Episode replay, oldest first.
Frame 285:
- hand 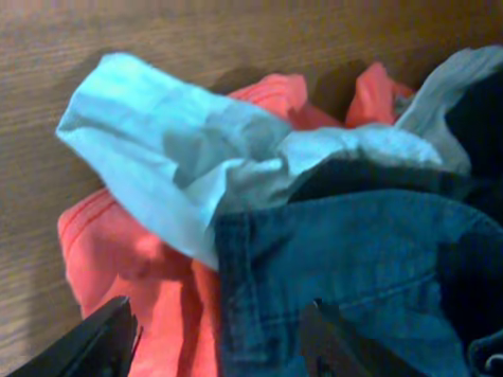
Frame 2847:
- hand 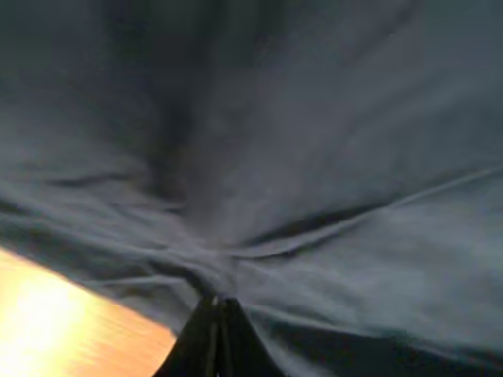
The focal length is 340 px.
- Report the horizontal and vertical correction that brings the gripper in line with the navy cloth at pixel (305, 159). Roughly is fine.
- Right 3 centimetres, up 3 centimetres
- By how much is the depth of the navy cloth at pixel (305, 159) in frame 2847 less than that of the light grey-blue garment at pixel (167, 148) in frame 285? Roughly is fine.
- 3 centimetres
